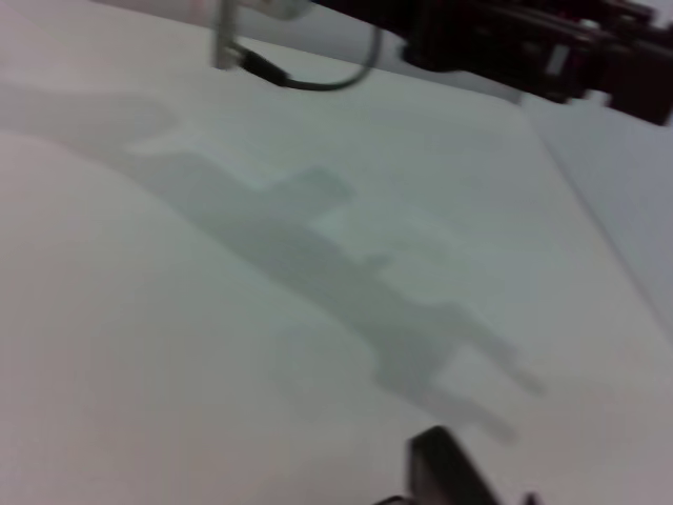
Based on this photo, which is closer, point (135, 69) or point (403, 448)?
point (403, 448)

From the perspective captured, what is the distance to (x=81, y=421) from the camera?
0.306 m

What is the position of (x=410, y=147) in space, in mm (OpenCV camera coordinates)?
(66, -105, 626)

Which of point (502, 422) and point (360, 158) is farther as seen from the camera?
point (360, 158)

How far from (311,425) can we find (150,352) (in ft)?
0.315

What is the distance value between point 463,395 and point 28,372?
0.244 meters

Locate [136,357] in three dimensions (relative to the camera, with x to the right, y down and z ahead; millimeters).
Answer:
(-111, 55, 343)

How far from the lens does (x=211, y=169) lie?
0.491 m

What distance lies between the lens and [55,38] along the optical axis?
0.557m

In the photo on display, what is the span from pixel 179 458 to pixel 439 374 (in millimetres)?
170

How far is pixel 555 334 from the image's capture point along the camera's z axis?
1.546 feet

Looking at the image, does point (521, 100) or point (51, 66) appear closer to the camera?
point (51, 66)

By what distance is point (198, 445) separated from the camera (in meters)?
0.316

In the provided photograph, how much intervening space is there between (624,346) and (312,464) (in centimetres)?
28.0

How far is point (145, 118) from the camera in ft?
1.682

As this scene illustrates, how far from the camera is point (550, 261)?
0.546m

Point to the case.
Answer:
(447,475)

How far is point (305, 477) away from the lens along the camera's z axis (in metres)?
0.321
